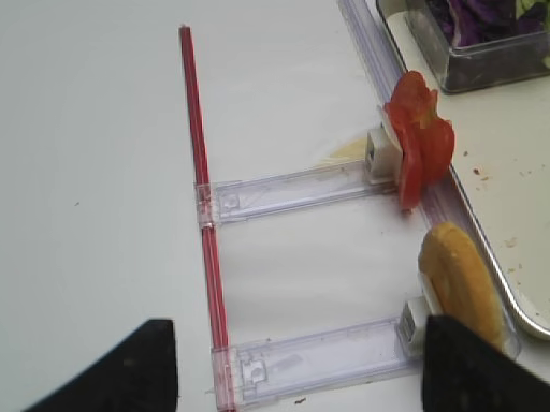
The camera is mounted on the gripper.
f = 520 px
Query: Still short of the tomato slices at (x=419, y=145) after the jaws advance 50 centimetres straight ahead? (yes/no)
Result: No.
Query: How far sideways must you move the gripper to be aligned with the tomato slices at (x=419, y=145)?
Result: 3.5 inches to the right.
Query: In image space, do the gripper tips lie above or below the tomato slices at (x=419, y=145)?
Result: Below.
